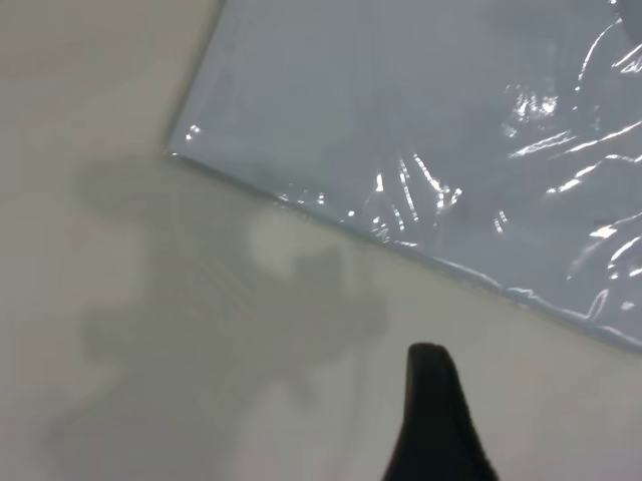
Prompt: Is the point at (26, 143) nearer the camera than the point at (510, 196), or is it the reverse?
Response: point at (26, 143)

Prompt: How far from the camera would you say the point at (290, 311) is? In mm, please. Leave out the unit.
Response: 331

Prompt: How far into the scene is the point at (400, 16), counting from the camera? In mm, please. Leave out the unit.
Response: 335

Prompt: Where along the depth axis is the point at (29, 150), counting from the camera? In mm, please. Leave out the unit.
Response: 304

